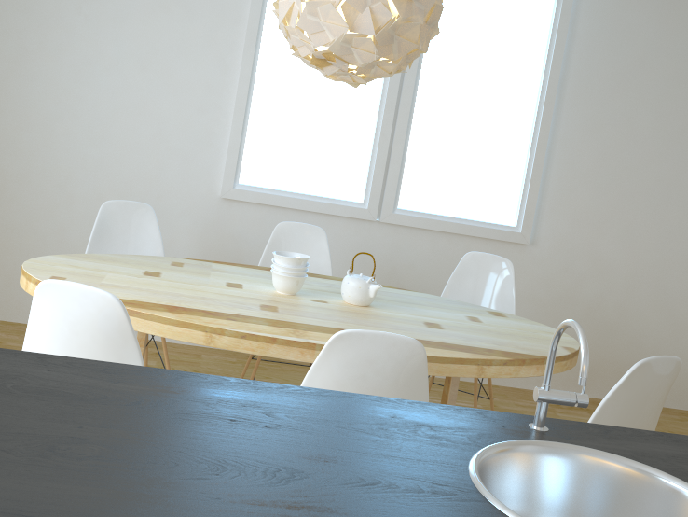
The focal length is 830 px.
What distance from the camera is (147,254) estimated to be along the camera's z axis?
13.1 feet

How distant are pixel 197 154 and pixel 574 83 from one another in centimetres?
231

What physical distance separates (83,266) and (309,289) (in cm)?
92

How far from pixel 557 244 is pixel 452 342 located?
7.67 ft

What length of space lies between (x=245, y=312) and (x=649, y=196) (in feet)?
10.5

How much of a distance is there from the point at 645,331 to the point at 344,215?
6.76 feet

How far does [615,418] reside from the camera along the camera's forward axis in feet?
8.35

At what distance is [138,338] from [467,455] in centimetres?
208

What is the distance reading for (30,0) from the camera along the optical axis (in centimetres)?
448

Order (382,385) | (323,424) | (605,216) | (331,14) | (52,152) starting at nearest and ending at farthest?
(323,424) < (382,385) < (331,14) < (52,152) < (605,216)

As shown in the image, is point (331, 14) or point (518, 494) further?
point (331, 14)

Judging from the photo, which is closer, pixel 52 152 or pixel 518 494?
pixel 518 494

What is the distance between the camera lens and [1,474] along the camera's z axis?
1012 millimetres

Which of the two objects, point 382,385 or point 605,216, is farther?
point 605,216

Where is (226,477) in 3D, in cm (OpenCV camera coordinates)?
(-15, 28, 111)

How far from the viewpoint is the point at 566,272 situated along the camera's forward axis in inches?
203

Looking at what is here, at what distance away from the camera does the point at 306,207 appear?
4.83 meters

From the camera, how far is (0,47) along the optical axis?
4.51 meters

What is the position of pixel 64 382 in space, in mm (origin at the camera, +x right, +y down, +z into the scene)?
(-447, 196, 1342)

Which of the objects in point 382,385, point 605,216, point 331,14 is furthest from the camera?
point 605,216

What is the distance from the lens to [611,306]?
5226 millimetres

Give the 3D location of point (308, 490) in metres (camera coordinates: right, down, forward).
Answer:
(-0.05, 0.30, 1.12)

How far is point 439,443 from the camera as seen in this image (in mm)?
1363
